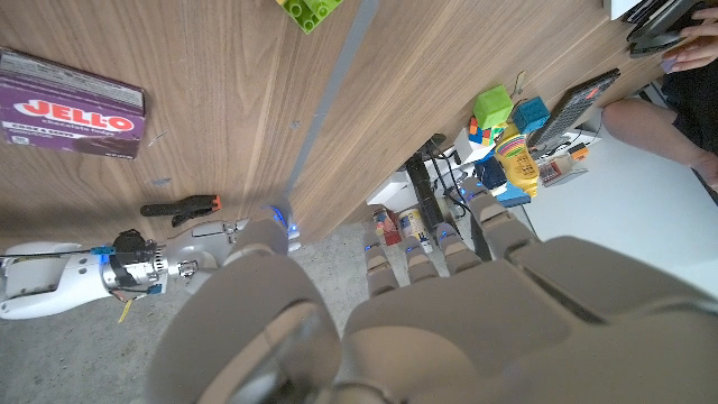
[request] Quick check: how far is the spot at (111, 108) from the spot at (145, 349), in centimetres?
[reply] Best guess: 70.5 cm.
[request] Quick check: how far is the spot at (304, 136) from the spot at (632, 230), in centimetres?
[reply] roughly 212.8 cm
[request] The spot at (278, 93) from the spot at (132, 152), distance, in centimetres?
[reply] roughly 16.9 cm
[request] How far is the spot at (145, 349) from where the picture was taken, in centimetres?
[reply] The depth is 66.8 cm.
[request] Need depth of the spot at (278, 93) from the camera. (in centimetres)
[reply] Somewhere near 30.9 cm.
